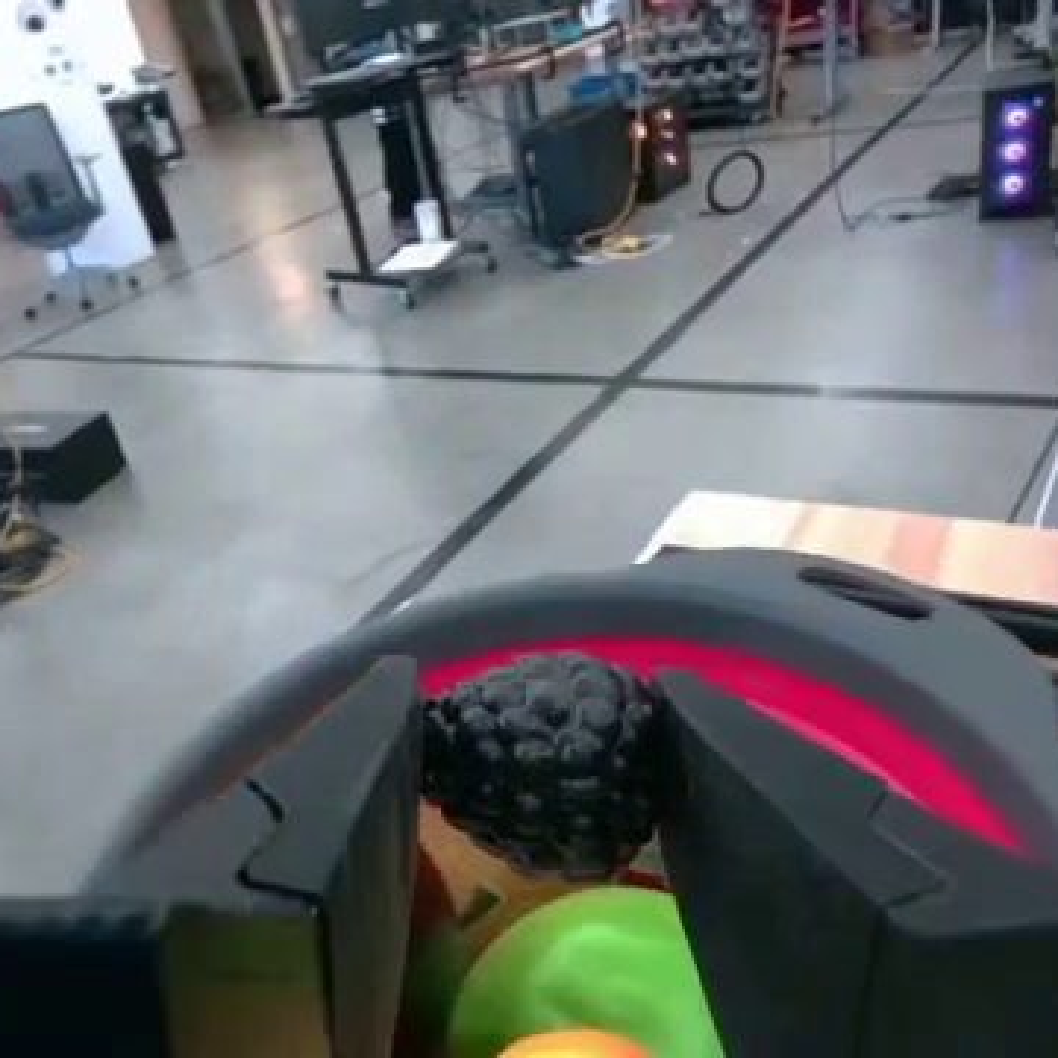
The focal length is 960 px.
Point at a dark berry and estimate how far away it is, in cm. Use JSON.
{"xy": [536, 759], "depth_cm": 9.2}
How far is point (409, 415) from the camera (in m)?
3.11
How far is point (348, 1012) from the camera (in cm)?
6.7
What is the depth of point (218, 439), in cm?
326.8
